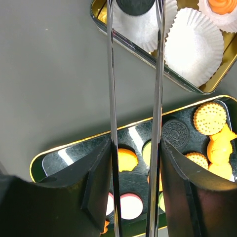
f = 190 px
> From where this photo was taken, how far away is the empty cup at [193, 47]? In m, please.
0.252 m
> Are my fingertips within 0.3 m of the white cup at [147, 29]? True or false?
True
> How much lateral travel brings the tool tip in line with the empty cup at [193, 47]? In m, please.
Right by 0.076 m
